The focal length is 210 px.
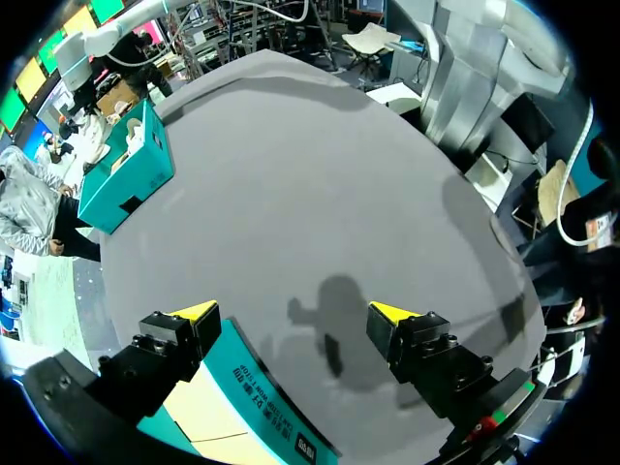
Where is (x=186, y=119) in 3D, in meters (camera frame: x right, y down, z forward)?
(-0.408, -0.392, 0.553)

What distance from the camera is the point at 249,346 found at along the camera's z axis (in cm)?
30.9

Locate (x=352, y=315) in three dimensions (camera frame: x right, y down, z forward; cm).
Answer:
(8.1, 13.9, 31.5)

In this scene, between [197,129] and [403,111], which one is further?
[403,111]

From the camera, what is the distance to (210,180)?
17.22 inches

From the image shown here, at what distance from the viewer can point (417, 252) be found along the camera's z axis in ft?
1.114

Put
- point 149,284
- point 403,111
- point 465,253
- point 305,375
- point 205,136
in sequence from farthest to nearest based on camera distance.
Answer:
1. point 403,111
2. point 205,136
3. point 149,284
4. point 465,253
5. point 305,375

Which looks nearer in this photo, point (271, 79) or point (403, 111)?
point (271, 79)

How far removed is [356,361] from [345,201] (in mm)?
296

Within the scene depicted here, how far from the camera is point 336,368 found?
0.284 meters

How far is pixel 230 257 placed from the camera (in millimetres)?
369

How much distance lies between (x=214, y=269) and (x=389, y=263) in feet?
1.065

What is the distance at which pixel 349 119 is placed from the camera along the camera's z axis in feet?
1.534

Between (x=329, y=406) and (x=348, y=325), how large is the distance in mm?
160

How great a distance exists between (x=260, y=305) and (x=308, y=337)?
9.9cm

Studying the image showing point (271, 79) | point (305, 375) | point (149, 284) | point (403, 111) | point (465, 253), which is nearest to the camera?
point (305, 375)

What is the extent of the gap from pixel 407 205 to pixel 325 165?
0.631 ft

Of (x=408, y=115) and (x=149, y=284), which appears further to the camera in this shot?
(x=408, y=115)

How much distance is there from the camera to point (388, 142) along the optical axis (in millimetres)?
431

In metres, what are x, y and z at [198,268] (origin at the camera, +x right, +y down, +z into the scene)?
(-0.209, 0.073, 0.366)

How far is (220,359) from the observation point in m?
0.214

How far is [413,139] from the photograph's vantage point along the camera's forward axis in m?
0.431

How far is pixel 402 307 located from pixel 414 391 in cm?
17.6
